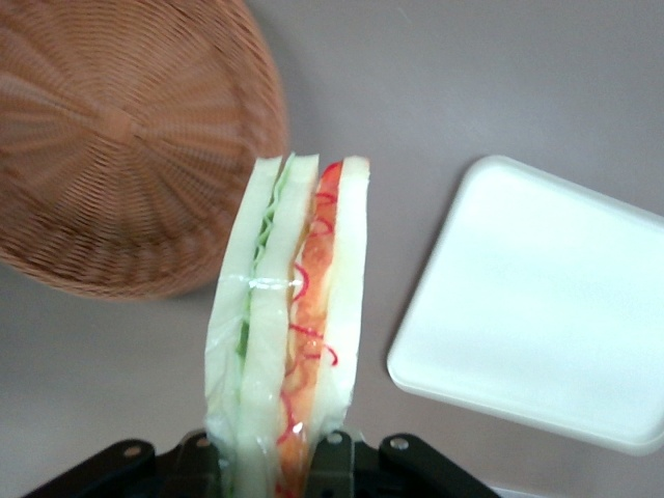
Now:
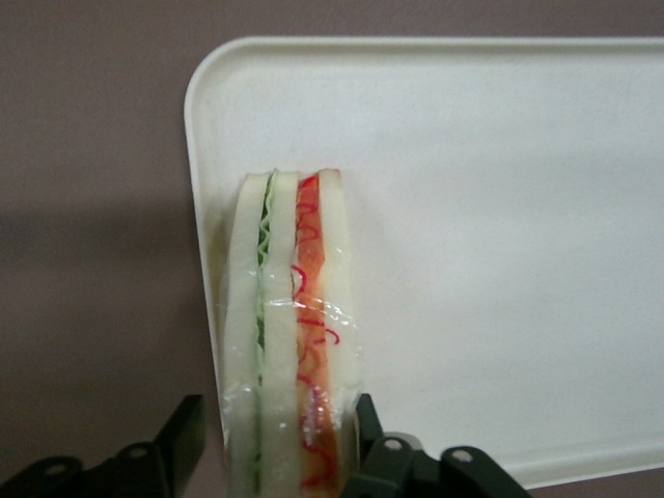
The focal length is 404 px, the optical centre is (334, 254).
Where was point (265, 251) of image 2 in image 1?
moved
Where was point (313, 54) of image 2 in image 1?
[525, 167]
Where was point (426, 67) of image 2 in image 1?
[571, 191]
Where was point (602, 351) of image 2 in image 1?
[591, 363]
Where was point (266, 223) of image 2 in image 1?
moved
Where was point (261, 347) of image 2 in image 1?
moved
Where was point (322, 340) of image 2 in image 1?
moved
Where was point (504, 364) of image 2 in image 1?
[540, 349]
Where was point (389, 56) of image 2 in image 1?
[557, 180]
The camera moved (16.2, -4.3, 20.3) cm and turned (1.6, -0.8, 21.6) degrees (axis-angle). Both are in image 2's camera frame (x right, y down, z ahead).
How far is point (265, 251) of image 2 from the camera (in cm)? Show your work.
In image 1: it moved, so can't triangulate
Depth: about 16.5 cm
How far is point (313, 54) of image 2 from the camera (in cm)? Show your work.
In image 1: (525, 167)
Lens distortion: small
Without the rotation = (525, 167) rotated by (-1.6, 0.8, -21.6) degrees = (487, 113)
Parallax in x = 487 - 313 = 174 px
Pixels from centre = 487 - 334 = 153 px
Depth = (focal length * move right - pixels from centre * move ahead) / parallax = (404 * 16.2 - 153 * 20.3) / 174 = (6544.8 - 3105.9) / 174 = 3438.9 / 174 = 19.8 cm
